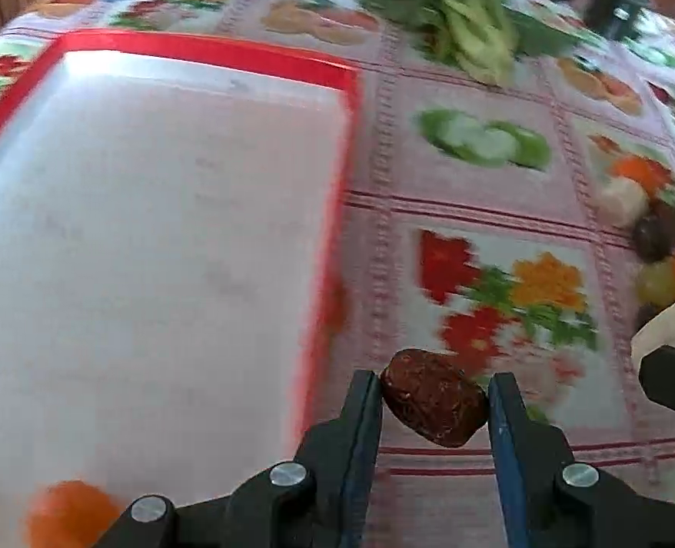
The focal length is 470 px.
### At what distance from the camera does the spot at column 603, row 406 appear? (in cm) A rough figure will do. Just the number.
18

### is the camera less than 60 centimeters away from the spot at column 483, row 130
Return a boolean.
True

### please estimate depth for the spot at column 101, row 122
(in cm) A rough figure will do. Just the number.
24

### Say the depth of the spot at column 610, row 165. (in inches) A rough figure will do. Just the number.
11

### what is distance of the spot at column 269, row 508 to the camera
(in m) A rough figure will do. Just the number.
0.07

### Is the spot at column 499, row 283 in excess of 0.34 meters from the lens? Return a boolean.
False

